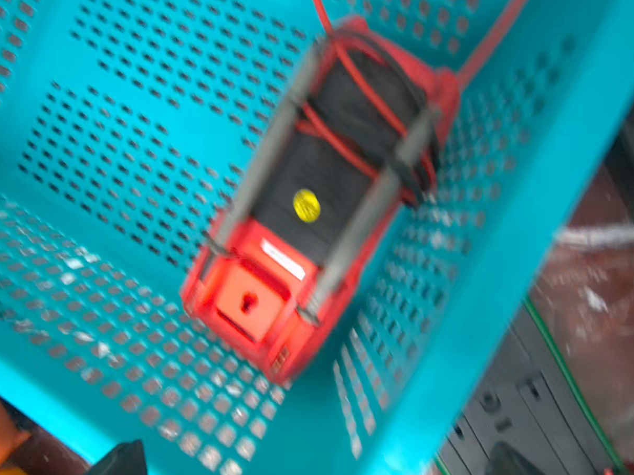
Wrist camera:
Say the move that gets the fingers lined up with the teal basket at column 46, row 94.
left 19.5 centimeters, up 7.3 centimeters
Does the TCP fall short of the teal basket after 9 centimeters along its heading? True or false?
true
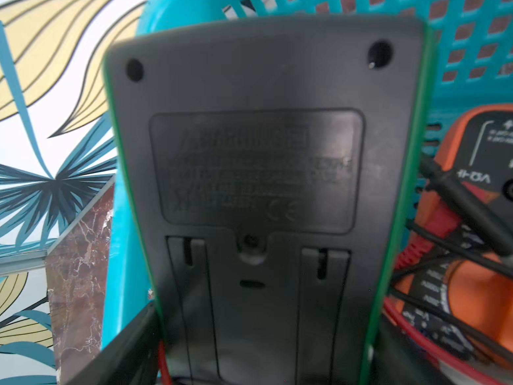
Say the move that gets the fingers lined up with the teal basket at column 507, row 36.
right 10.2 centimeters, up 9.8 centimeters
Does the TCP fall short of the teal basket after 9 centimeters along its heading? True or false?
false
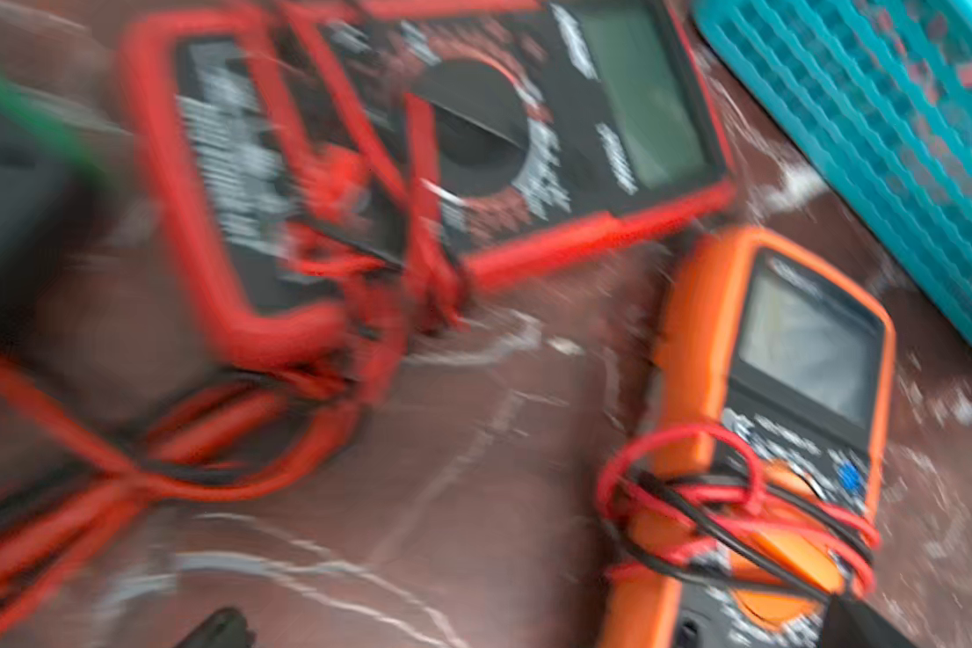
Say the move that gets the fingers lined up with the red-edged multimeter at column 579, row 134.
right 1.3 centimeters, up 4.4 centimeters
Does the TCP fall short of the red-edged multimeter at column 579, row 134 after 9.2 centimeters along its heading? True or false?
true
